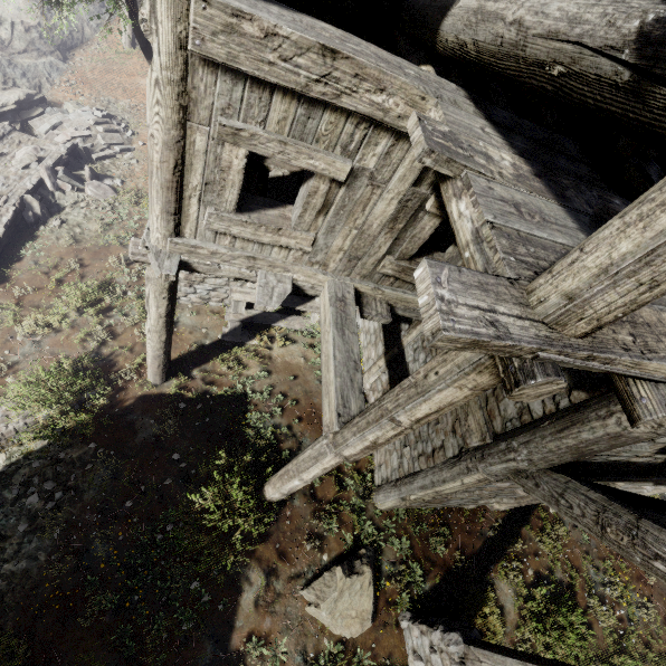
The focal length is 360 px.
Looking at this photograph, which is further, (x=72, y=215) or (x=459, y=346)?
(x=72, y=215)

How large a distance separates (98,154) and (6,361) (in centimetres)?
803

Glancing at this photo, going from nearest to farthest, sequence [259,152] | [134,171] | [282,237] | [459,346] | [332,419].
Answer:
[459,346], [259,152], [332,419], [282,237], [134,171]

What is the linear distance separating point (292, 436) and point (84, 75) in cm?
1788

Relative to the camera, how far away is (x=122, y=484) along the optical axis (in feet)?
22.0

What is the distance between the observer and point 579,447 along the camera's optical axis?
3845 mm

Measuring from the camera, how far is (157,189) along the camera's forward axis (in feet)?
13.0

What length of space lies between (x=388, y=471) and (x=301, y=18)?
7.02 m

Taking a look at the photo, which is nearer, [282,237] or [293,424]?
[282,237]

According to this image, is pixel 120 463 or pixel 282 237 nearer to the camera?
pixel 282 237

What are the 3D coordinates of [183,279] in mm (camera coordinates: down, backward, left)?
(-1257, -8412, 3508)

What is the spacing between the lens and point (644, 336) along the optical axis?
2.17m

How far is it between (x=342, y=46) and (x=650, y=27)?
216 cm

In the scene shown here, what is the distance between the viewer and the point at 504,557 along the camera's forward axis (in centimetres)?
737

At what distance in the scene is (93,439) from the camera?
7.04 m

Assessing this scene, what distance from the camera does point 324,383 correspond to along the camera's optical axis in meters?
4.76

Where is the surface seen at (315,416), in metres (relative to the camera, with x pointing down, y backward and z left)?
(1.89, -8.18, 0.39)

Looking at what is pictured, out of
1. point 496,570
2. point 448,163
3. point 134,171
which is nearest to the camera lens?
point 448,163

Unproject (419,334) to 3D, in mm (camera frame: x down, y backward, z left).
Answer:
(26, -6793, -1651)

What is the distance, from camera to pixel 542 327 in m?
1.93

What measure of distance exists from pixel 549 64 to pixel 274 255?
3.65m

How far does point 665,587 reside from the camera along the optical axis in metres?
8.23

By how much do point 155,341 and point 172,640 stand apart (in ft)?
15.6
